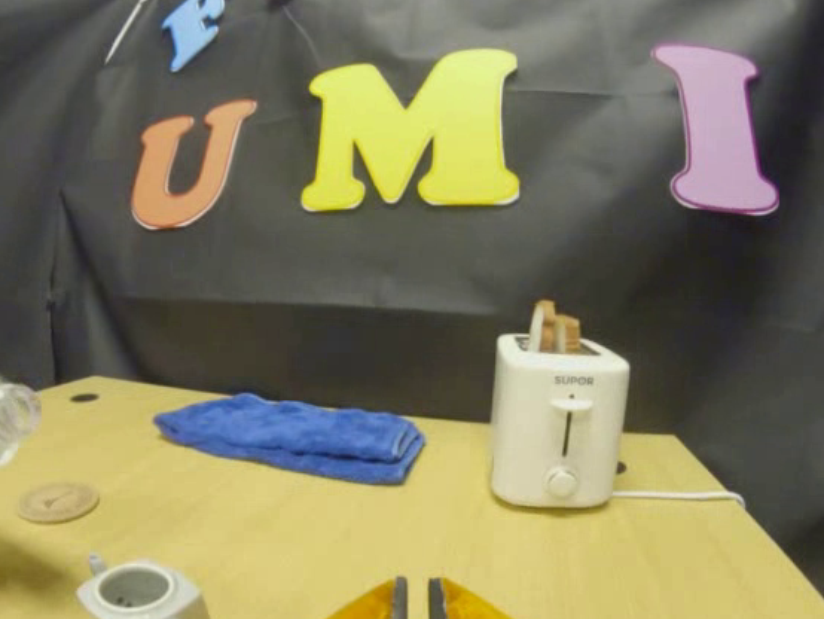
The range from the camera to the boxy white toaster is 408 mm.
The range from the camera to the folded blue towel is 549 mm.
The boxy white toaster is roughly 123 mm across.
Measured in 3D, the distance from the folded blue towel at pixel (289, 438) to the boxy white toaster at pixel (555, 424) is 317 mm.
